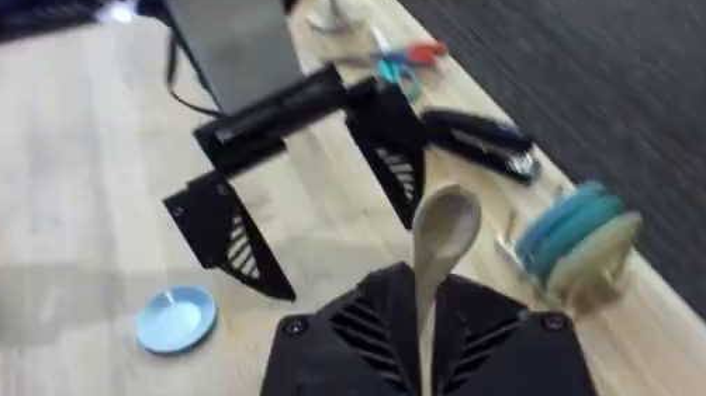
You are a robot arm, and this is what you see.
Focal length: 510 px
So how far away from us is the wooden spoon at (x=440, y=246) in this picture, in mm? 202
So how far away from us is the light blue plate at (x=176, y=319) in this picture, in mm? 529
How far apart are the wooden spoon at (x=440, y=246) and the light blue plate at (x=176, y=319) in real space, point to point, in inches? 16.7
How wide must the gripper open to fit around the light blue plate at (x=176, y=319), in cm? 8.2
